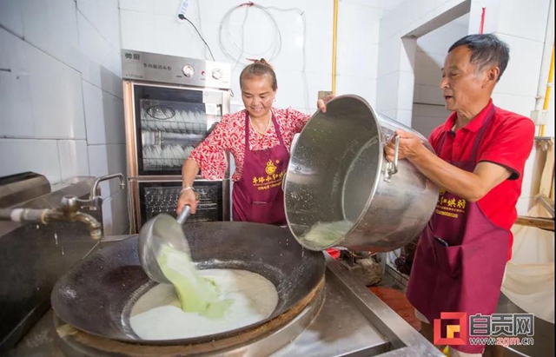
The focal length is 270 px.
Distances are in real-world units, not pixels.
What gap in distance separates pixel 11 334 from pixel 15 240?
19 cm

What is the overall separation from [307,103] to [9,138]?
7.04ft

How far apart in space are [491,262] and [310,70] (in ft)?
6.77

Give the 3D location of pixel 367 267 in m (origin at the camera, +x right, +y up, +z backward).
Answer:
(0.74, -0.74, -2.25)

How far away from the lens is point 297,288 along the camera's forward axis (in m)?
0.79

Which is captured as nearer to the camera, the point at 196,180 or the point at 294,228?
the point at 294,228

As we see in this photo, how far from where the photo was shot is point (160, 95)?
5.96 feet

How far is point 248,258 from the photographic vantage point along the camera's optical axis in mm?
1034

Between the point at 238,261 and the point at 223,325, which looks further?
the point at 238,261

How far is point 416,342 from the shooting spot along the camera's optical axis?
54cm

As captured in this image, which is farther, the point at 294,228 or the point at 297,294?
the point at 294,228

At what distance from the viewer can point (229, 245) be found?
1.05 metres

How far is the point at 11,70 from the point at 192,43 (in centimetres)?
168

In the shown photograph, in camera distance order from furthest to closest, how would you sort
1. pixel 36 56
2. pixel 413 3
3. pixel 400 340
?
pixel 413 3, pixel 36 56, pixel 400 340

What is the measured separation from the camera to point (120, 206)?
1.91m

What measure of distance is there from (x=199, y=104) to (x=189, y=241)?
47.7 inches

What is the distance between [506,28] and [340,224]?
1577mm

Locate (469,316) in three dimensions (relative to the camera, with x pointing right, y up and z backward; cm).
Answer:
(65, -47, -92)

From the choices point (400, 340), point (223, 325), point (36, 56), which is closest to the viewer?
point (400, 340)

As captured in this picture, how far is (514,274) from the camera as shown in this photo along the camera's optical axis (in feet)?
4.74

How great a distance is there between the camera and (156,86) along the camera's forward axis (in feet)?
5.83

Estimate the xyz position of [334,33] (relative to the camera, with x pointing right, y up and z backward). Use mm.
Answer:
(511, 1323, -2488)

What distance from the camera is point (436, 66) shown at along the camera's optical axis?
2.71 metres
